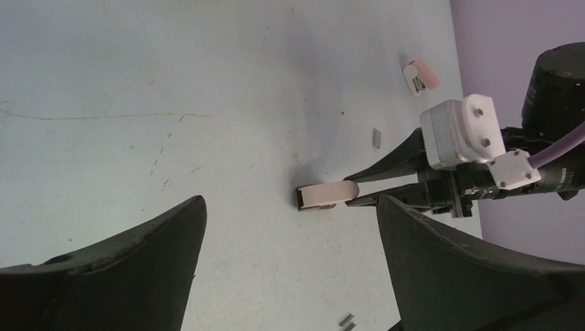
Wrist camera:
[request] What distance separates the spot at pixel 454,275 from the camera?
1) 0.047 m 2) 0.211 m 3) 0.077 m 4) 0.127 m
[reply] 3) 0.077 m
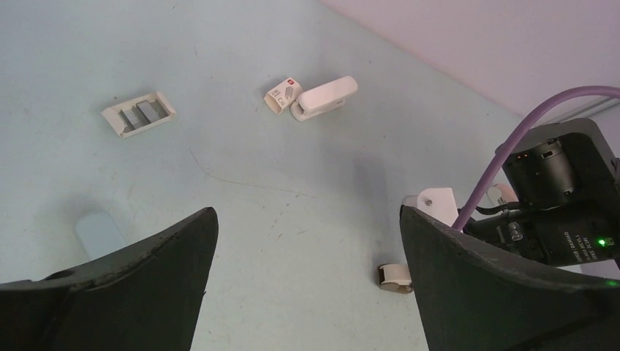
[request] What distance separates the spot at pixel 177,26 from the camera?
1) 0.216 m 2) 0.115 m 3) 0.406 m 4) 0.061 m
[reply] 3) 0.406 m
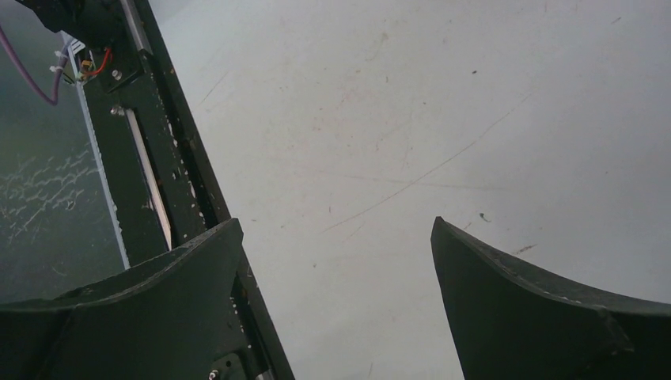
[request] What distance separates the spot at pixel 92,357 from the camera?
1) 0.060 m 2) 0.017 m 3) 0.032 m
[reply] 1) 0.060 m
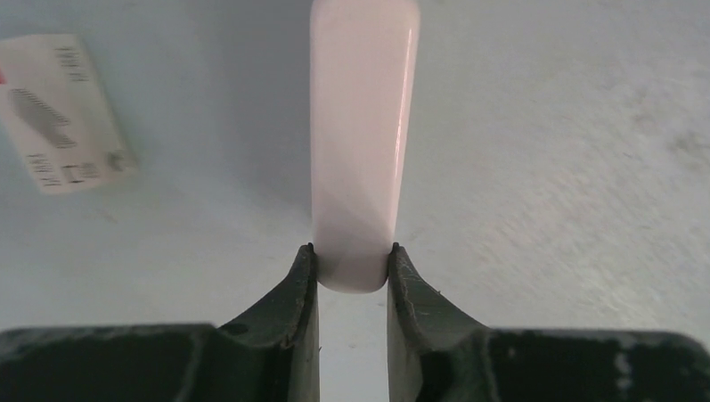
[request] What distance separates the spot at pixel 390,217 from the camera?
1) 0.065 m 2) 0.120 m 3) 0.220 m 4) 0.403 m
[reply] 2) 0.120 m
